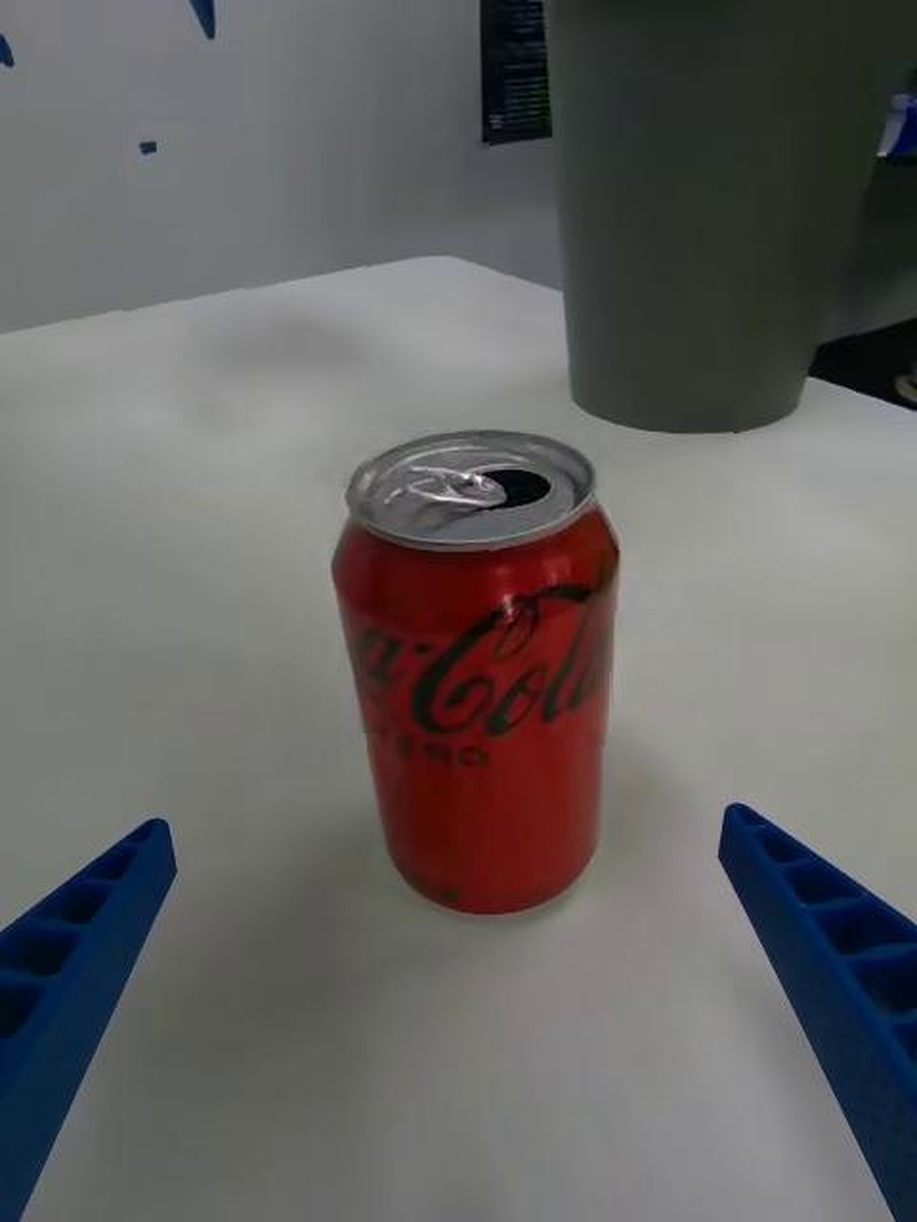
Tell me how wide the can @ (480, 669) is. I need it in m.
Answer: 0.061 metres
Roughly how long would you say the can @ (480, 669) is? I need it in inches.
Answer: 5.2 inches
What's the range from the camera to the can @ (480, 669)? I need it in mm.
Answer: 156 millimetres
